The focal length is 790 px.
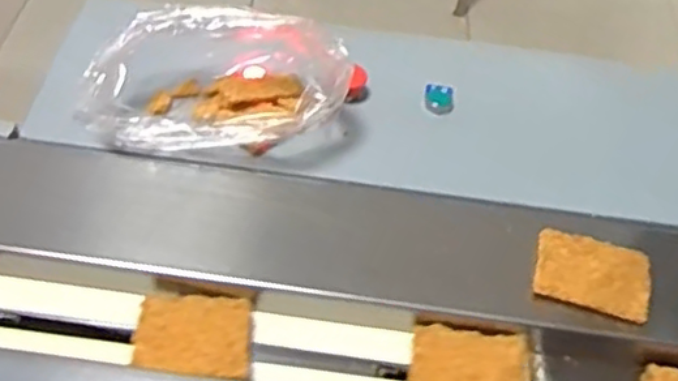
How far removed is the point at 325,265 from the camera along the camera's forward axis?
0.71 metres

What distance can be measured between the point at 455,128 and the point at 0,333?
0.49 meters

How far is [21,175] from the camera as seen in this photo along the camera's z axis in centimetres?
76.7

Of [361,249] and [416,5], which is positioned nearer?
[361,249]

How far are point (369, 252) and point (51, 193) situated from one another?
0.31 m

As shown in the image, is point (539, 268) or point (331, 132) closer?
point (539, 268)

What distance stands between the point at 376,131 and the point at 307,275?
0.20m

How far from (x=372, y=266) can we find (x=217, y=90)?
0.26 m

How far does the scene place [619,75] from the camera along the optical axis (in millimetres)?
946

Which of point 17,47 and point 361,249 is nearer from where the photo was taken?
point 361,249

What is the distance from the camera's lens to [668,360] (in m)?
0.67

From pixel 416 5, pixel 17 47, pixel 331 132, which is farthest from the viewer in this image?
pixel 416 5

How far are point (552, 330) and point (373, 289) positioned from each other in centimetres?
15.3

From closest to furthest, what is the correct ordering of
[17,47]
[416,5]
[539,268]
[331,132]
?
[539,268]
[331,132]
[17,47]
[416,5]

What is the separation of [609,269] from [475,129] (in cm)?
23.0

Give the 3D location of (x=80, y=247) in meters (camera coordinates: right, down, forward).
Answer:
(-0.239, 0.053, 0.719)

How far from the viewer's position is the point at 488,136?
85.4 centimetres

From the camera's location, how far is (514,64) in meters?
0.93

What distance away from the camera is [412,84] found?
87.4 cm

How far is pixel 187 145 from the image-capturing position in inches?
29.33

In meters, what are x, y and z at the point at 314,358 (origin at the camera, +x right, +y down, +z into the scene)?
(-0.020, 0.136, 0.648)

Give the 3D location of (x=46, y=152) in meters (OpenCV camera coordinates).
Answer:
(-0.288, -0.038, 0.762)

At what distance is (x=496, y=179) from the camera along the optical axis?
826 mm
